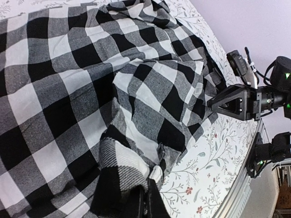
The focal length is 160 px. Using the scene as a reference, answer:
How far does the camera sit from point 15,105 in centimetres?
14.0

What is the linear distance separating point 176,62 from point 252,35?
461 mm

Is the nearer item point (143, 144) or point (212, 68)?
point (143, 144)

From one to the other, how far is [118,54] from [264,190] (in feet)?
2.495

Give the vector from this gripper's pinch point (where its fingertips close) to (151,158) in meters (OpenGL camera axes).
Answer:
(0.010, -0.024, -0.124)

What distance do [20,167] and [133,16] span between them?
0.337 meters

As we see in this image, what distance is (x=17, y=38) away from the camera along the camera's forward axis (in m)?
0.158

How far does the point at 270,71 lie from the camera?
46.1cm

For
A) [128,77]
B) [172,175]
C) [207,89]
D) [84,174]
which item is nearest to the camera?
[84,174]

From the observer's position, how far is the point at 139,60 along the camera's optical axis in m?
0.257

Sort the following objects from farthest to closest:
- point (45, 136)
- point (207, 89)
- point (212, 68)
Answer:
1. point (212, 68)
2. point (207, 89)
3. point (45, 136)

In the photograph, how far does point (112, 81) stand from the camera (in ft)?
0.743

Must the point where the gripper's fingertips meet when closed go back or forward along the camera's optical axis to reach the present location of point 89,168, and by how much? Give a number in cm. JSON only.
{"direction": "forward", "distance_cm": 9.5}

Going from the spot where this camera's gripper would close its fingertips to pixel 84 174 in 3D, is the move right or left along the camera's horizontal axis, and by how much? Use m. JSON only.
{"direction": "left", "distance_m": 0.080}

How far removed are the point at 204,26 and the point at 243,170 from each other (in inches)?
20.83

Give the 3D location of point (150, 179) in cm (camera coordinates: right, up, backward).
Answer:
(0.4, -4.5, -8.8)

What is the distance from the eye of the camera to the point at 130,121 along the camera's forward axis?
0.207 meters

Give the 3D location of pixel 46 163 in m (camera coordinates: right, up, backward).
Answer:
(-0.119, -0.069, -0.156)

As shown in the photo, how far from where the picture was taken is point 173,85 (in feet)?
0.780

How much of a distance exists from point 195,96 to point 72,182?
11.06 inches

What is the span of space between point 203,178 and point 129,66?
10.64 inches

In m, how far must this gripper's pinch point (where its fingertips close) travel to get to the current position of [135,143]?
0.117

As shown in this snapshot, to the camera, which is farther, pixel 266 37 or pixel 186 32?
pixel 266 37

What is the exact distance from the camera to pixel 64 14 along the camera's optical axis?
213 millimetres

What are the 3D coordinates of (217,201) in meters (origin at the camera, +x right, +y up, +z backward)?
(0.178, -0.231, -0.299)

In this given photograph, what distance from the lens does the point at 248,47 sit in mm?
496

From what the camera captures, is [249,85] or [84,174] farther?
[249,85]
